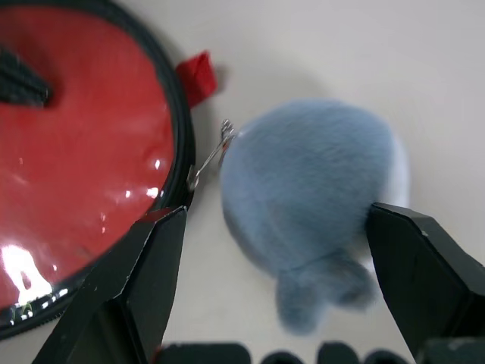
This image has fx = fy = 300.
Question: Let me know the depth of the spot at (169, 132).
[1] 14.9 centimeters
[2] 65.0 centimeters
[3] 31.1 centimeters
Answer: [1]

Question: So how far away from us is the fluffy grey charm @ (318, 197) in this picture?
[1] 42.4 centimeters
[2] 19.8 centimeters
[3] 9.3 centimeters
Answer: [3]

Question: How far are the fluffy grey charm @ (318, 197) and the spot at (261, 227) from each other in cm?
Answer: 2.0 centimeters.

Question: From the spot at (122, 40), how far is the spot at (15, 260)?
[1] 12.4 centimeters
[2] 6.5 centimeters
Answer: [1]

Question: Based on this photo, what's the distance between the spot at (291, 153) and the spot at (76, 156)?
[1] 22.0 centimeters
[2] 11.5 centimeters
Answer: [2]

